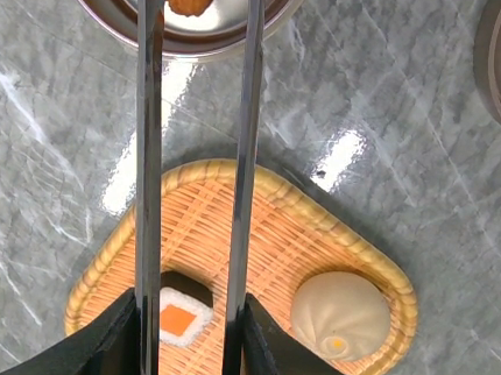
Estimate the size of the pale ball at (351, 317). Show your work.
Actual size ~ 5.9 cm
Edge pixels: (290, 317), (390, 317)
Size in the image = 390 - 290 = 100 px
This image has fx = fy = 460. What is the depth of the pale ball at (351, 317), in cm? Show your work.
Depth = focal length * actual size / size in the image = 460 * 5.9 / 100 = 27.1 cm
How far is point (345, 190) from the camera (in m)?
0.272
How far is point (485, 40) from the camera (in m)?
0.221
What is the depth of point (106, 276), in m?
0.291
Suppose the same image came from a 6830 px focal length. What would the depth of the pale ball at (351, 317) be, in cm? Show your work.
Depth = focal length * actual size / size in the image = 6830 * 5.9 / 100 = 403.0 cm
